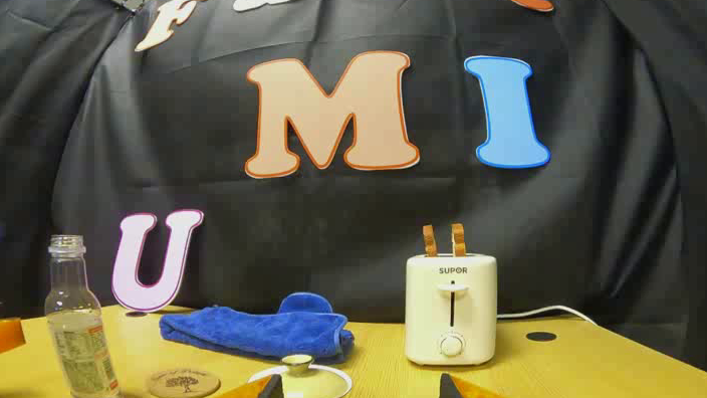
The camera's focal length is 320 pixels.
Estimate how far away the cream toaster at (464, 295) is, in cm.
43.8
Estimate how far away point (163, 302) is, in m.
0.66
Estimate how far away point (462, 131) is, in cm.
63.5
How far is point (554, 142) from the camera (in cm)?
59.2
